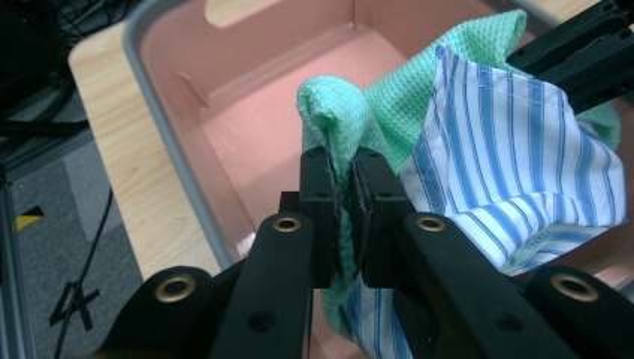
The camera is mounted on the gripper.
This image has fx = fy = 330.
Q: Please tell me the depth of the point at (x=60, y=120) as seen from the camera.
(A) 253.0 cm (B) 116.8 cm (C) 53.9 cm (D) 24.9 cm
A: B
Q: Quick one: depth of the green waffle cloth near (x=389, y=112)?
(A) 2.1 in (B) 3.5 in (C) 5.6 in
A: C
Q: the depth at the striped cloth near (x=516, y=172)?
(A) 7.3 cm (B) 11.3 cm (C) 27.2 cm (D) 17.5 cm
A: B
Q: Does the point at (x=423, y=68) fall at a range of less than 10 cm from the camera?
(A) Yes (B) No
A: B
